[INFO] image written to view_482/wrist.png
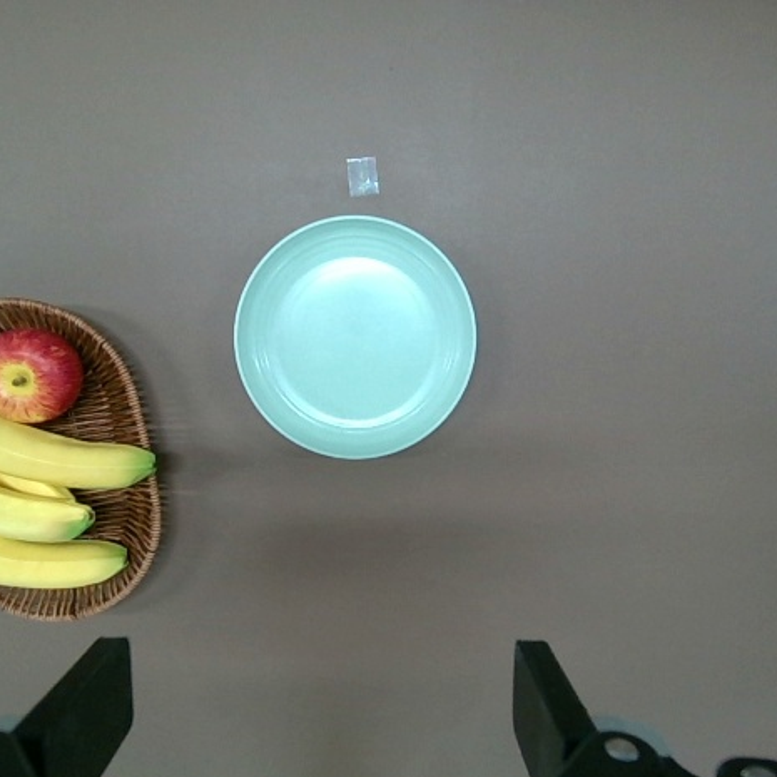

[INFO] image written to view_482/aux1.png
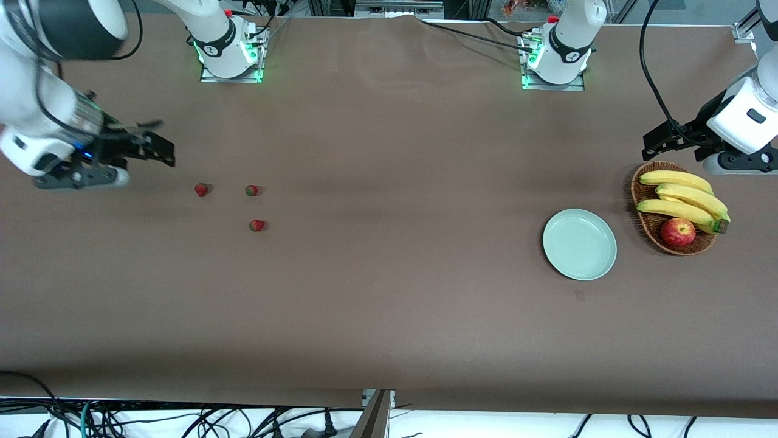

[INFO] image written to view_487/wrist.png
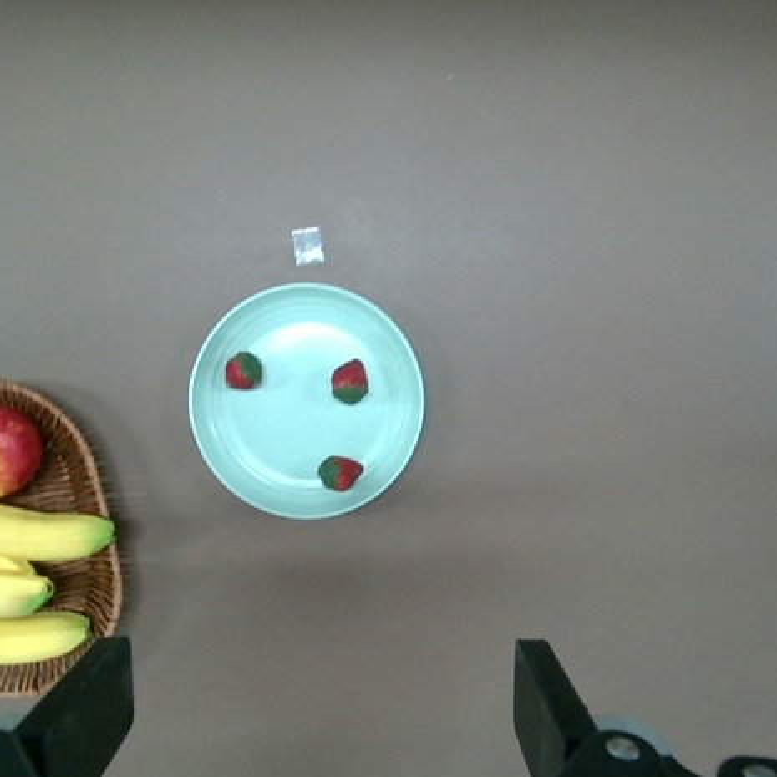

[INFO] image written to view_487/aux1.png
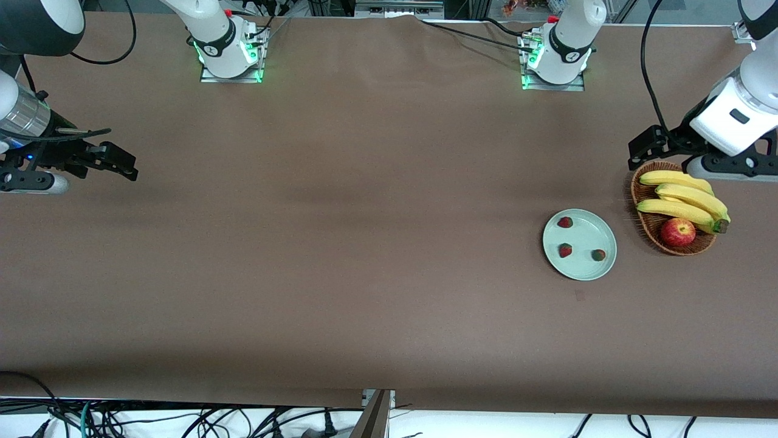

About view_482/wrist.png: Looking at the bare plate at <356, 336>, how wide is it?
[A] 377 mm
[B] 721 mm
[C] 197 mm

C

